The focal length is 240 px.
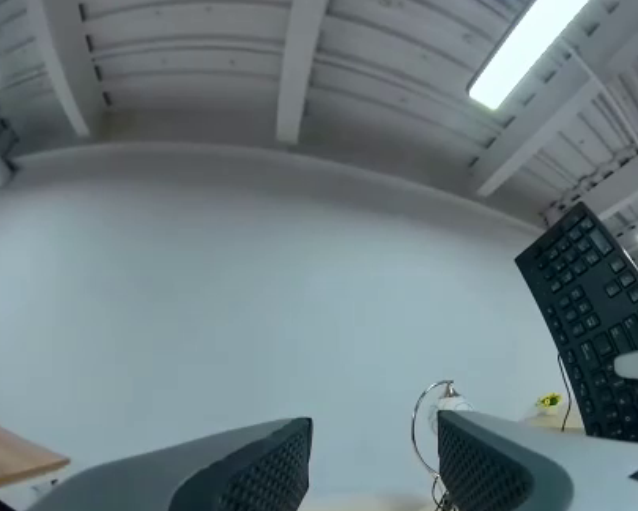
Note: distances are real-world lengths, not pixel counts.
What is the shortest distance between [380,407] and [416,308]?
654 mm

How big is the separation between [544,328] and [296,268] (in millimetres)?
2219

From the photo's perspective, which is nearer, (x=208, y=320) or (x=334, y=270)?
(x=208, y=320)

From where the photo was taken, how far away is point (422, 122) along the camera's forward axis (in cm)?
173.9

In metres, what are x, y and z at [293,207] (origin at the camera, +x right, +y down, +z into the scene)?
(-0.166, -0.313, 1.597)

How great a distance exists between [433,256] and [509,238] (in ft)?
3.58

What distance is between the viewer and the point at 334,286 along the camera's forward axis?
4.525ft

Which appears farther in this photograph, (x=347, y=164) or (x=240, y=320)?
(x=347, y=164)

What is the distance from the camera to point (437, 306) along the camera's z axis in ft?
4.64

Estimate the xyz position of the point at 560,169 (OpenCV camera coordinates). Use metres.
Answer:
(2.495, -1.091, 1.739)

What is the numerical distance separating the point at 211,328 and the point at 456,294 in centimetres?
155.8

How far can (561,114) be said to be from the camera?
1.05 m

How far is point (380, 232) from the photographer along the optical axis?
161.8cm

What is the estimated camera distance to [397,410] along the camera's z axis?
1071 mm

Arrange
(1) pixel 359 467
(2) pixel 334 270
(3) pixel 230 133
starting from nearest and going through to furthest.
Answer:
(1) pixel 359 467 → (2) pixel 334 270 → (3) pixel 230 133

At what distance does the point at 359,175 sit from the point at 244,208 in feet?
2.84

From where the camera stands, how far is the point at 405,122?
1.77 meters

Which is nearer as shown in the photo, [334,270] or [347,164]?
[334,270]

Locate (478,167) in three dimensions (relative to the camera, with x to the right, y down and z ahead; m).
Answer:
(1.442, -0.896, 1.908)

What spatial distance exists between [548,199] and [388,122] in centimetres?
231.6

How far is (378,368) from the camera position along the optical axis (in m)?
1.18

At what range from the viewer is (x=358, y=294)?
137.7 cm

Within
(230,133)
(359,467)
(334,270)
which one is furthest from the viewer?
(230,133)
